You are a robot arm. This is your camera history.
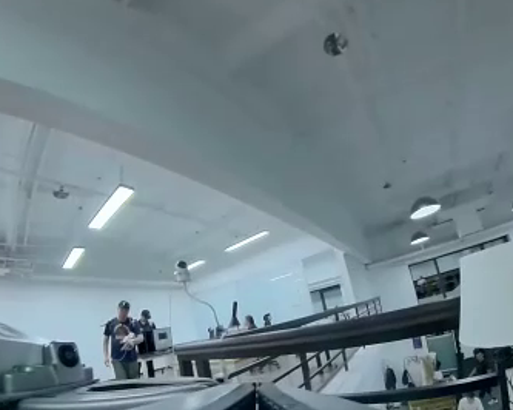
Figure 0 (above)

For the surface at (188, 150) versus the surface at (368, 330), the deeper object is the surface at (188, 150).
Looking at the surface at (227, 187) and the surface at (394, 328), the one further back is the surface at (227, 187).
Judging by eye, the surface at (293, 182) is 9.8 feet from the camera.
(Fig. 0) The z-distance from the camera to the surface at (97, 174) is 10.3 feet.
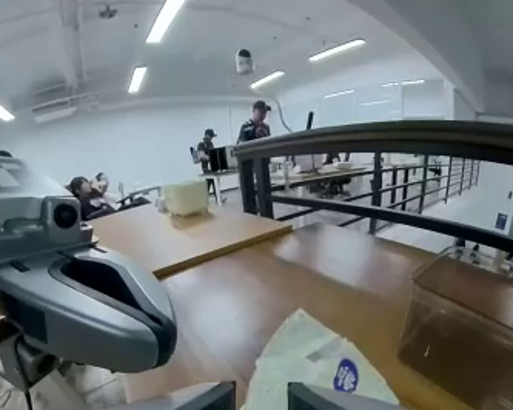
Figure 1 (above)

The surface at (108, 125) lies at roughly 15.9 feet from the camera.
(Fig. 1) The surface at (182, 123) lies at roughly 18.2 feet from the camera.
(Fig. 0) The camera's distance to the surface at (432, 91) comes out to 9.2 feet.
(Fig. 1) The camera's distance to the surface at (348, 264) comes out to 1.4 feet.
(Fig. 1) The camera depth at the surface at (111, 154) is 16.0 feet.
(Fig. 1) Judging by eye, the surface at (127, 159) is 16.5 feet from the camera.
